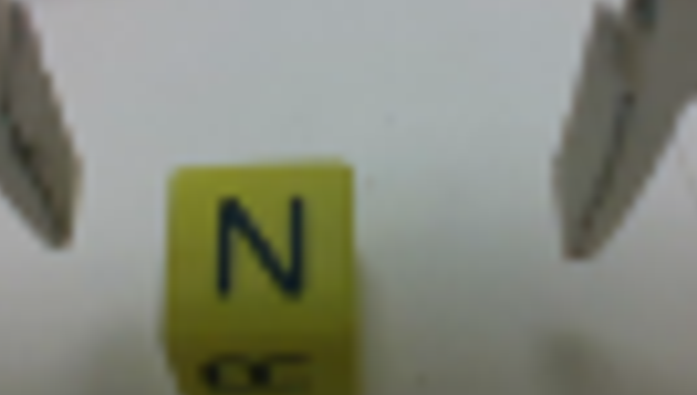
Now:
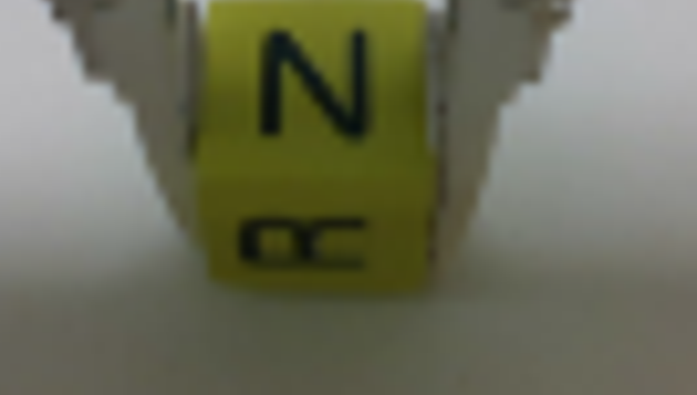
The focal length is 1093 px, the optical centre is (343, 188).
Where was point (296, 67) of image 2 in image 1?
[244, 232]
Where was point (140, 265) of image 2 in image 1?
[123, 378]
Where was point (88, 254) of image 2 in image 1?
[78, 370]
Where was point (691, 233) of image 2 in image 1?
[597, 340]
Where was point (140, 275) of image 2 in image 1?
[122, 388]
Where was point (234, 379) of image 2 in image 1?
out of view
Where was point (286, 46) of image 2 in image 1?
[234, 213]
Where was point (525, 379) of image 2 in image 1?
out of view
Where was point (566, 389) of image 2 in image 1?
out of view
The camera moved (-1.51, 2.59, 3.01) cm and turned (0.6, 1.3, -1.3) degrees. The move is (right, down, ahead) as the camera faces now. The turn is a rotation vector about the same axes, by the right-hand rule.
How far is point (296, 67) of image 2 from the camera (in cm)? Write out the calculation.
In image 1: (244, 232)
Lens distortion: small
Corrected for the turn = (244, 232) rotated by (-0.6, -1.3, 1.3) degrees = (218, 241)
Disparity in y = 241 - 67 = 174 px
Pixels from centre = 241 - 188 = 53 px
Depth = (focal length * move down - pixels from centre * move ahead) / disparity = (1093 * 2.59 - 53 * 3.01) / 174 = (2830.87 - 159.53) / 174 = 2671.34 / 174 = 15.4 cm
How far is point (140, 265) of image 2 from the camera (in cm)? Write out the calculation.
In image 1: (123, 378)
Lens distortion: small
Corrected for the turn = (123, 378) rotated by (-0.6, -1.3, 1.3) degrees = (92, 385)
Disparity in y = 385 - 265 = 120 px
Pixels from centre = 385 - 188 = 197 px
Depth = (focal length * move down - pixels from centre * move ahead) / disparity = (1093 * 2.59 - 197 * 3.01) / 120 = (2830.87 - 592.97) / 120 = 2237.9 / 120 = 18.6 cm
